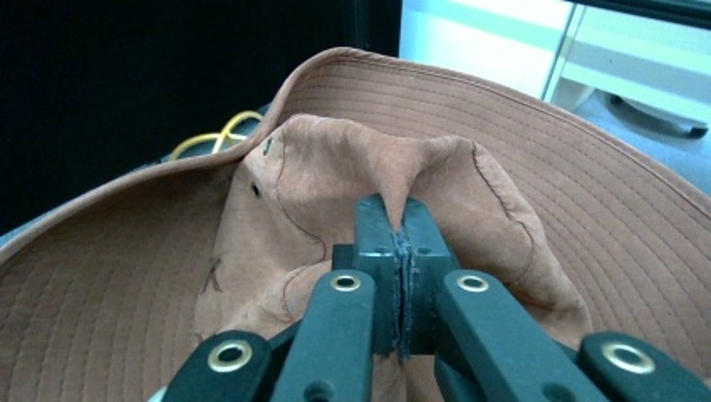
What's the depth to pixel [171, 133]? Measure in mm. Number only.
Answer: 1349
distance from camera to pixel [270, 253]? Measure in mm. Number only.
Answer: 159
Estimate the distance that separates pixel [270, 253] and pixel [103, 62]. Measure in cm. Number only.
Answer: 123.9
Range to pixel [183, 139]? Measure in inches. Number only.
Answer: 55.3
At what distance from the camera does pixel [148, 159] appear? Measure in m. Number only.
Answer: 1.344
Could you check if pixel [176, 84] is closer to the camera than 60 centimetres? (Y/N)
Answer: N
